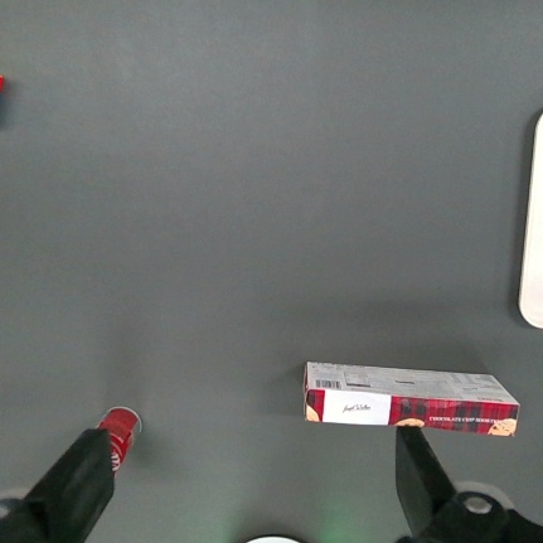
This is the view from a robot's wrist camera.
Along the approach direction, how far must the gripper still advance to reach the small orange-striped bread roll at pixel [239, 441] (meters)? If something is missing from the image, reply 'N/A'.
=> N/A
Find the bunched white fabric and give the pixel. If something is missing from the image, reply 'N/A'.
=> N/A
